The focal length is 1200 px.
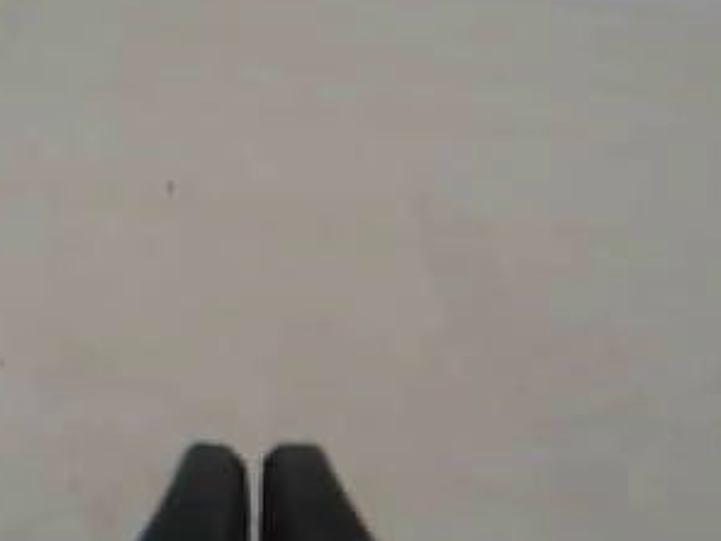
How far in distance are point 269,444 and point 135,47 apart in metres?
0.266

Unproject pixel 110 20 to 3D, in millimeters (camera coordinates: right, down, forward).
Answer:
(-123, -123, 579)

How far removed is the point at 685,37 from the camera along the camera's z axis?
68.4 cm

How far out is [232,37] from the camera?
0.587 m

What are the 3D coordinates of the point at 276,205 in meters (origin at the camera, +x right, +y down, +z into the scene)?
(-0.033, -0.025, 0.470)

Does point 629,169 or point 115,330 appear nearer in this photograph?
point 115,330

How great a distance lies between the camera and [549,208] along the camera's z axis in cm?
50.5

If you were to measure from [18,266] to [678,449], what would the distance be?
8.92 inches

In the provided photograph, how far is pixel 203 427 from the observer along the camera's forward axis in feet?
1.185

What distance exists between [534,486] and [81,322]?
15.2cm

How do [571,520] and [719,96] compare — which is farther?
[719,96]

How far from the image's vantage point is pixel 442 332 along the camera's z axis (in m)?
0.422

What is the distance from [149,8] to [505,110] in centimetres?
18.6

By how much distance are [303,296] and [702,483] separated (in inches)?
5.62

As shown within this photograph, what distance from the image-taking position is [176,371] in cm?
38.0

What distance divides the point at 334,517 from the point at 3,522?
24.1 cm

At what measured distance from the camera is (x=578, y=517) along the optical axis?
361 millimetres

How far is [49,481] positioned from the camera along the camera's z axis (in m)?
0.333

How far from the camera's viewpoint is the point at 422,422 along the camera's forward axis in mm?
381

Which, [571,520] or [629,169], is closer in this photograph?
[571,520]

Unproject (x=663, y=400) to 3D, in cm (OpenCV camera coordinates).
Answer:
(10.1, 4.3, 41.3)
